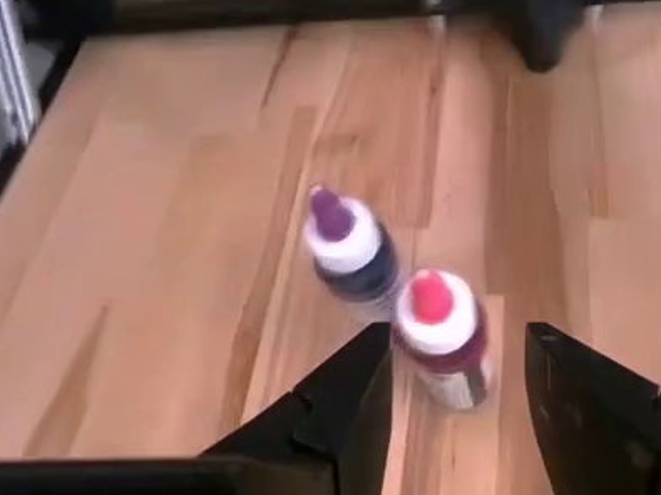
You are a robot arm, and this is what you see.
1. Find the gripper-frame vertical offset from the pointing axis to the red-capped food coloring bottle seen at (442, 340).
The up/down move of the end effector in its own frame that lines it up with the red-capped food coloring bottle seen at (442, 340) is 1.5 inches down.
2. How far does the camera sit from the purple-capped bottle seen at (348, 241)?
The purple-capped bottle seen at (348, 241) sits 8.2 inches from the camera.
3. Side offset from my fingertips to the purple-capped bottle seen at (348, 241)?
The sideways correction needed to align the end effector with the purple-capped bottle seen at (348, 241) is 1.3 inches left.
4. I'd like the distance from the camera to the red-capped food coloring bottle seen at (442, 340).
The distance between the camera and the red-capped food coloring bottle seen at (442, 340) comes out to 7.4 inches.
